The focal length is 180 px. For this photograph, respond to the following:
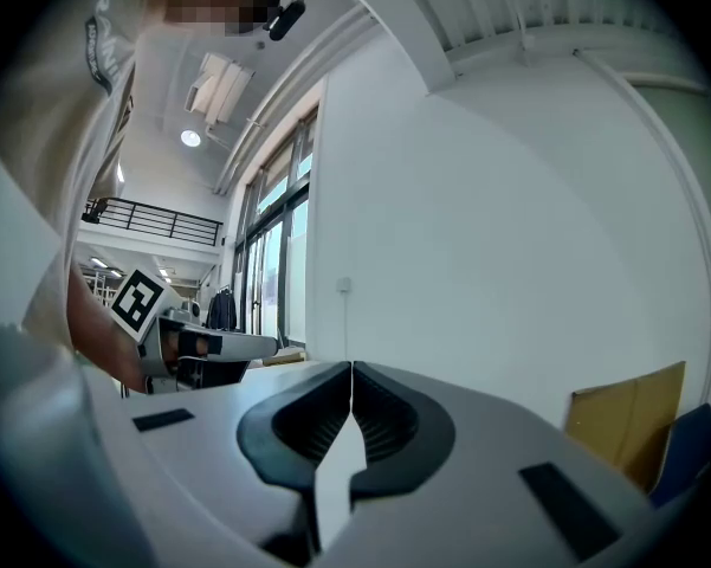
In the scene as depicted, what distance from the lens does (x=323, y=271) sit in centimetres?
119.5

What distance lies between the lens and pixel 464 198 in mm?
653

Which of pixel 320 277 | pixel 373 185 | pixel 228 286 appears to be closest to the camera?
pixel 373 185

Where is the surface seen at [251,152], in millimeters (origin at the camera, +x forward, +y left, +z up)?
(3313, 2521, 3151)

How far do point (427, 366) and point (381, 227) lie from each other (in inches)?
28.09

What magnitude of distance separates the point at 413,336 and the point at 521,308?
449mm

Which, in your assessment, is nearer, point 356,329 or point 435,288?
point 435,288

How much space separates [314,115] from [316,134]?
182.5cm

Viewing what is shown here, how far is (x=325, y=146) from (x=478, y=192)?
4.604 ft

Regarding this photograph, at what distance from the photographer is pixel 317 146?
1.444m

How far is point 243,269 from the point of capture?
3.164 meters

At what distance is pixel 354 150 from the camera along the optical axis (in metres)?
1.116

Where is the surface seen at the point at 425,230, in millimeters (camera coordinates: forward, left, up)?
(768, -321, 246)

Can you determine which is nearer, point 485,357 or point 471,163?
point 485,357

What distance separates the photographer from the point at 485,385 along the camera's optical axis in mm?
545

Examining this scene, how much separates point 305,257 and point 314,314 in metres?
0.429

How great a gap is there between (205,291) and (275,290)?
3.369m

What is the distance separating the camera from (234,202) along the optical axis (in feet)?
12.888

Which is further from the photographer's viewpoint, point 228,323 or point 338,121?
point 228,323

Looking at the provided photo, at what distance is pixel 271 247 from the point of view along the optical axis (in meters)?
2.515

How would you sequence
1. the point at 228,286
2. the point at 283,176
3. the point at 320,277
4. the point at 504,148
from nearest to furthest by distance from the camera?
the point at 504,148, the point at 320,277, the point at 283,176, the point at 228,286

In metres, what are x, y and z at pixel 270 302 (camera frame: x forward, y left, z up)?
(2.346, 1.183, -0.262)

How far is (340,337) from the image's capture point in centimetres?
105.0
